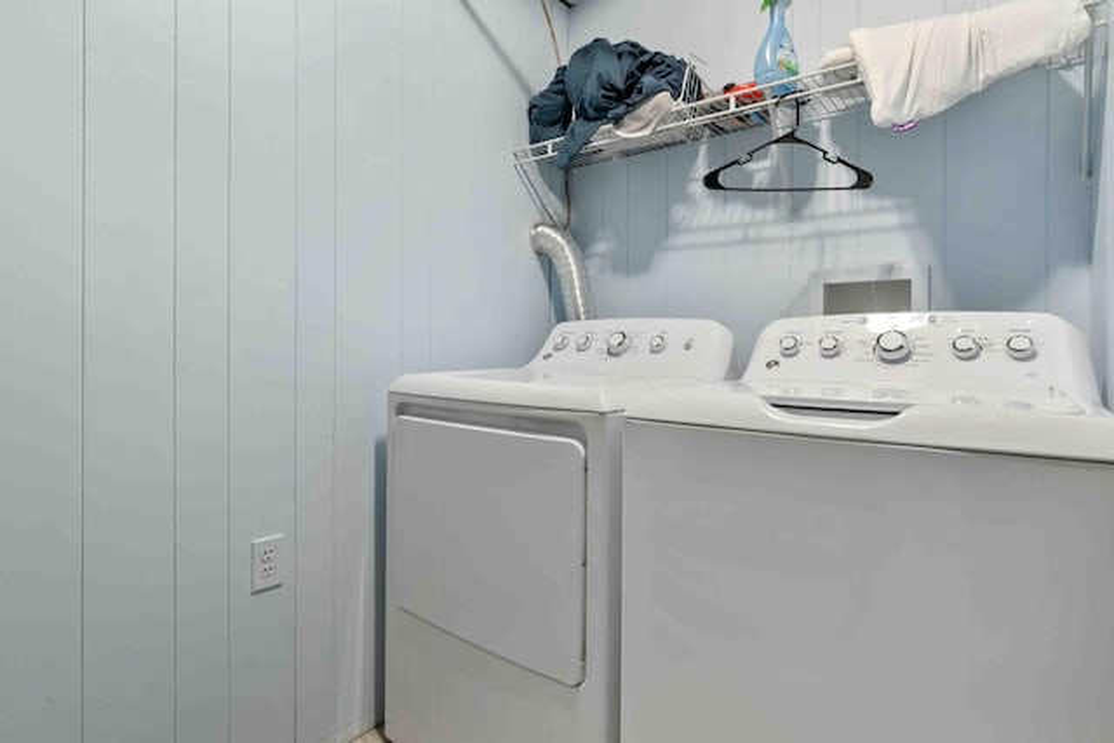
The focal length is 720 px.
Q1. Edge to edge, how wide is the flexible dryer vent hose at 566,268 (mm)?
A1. 84 mm

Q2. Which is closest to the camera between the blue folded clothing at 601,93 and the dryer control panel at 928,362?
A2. The dryer control panel

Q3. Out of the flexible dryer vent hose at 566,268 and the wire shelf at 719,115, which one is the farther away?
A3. The flexible dryer vent hose

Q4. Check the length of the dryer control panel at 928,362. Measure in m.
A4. 0.618 m

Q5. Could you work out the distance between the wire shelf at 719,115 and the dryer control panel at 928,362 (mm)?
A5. 741 mm

